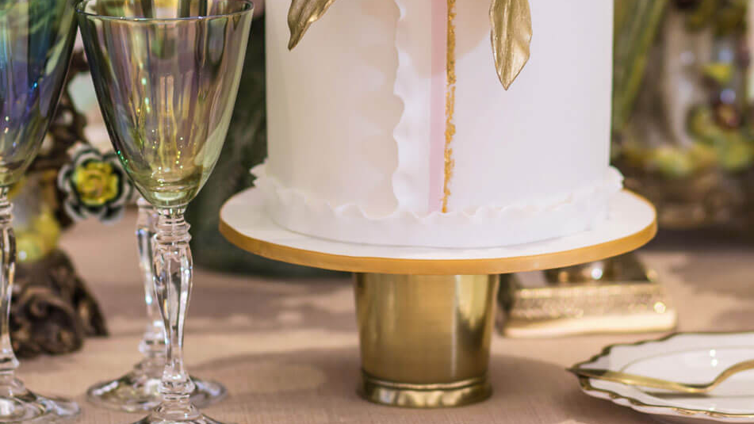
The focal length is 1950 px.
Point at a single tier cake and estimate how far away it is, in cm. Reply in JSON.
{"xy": [440, 24], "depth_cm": 81.2}
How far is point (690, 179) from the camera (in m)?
1.120
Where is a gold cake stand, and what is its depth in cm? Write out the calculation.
Position in the image: (429, 294)
Opposite edges: (227, 239), (655, 233)
Apparent span = sqrt((655 - 227)^2 + (239 - 233)^2) = 428 px
True span: about 19.1 cm
Distance from the camera = focal length * true span / apparent span = 1950 * 19.1 / 428 = 87.0 cm
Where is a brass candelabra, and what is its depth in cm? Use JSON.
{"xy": [623, 273], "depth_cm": 100.8}
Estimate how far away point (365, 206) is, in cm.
82.9
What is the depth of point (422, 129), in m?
0.817
